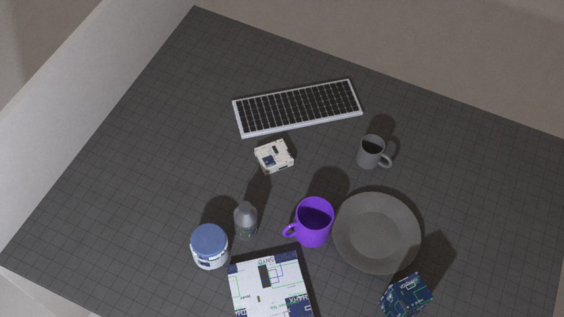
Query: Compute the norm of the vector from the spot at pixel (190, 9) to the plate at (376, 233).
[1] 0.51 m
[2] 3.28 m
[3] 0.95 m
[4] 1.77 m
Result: [3]
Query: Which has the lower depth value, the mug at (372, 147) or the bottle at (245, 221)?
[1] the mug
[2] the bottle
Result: [2]
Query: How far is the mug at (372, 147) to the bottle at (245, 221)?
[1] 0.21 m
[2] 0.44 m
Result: [2]
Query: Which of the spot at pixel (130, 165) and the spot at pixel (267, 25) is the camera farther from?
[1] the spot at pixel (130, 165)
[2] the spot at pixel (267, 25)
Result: [2]
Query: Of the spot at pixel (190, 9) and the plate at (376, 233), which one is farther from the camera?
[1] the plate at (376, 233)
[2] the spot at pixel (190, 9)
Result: [2]
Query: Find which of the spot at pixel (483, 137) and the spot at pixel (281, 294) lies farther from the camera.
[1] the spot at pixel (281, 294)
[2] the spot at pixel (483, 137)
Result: [2]
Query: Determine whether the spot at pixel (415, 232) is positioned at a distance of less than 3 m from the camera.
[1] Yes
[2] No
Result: [1]
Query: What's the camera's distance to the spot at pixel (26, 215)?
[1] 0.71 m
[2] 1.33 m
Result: [2]
